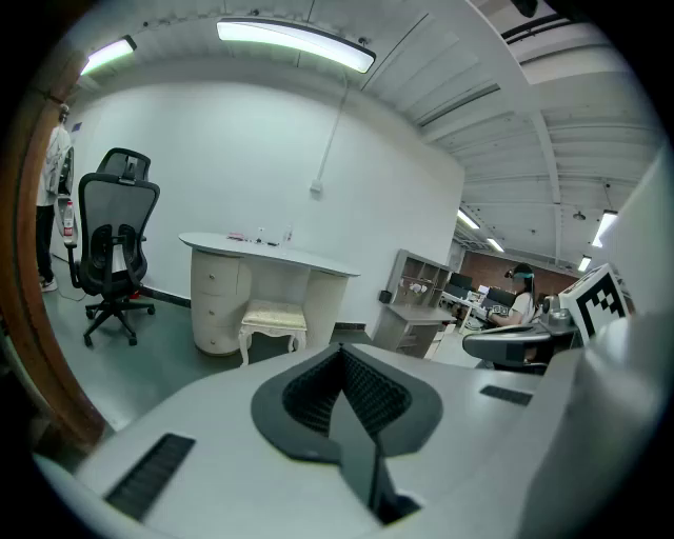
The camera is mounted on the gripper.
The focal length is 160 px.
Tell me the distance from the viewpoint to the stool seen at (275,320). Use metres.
0.80 m
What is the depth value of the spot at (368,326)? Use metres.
1.83 m
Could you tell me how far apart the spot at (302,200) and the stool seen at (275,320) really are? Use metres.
0.96 m
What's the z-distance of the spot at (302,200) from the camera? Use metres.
1.25 m
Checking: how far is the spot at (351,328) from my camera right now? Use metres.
1.77 m
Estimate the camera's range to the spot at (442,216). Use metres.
1.85 m
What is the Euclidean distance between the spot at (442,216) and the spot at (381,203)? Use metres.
1.02 m
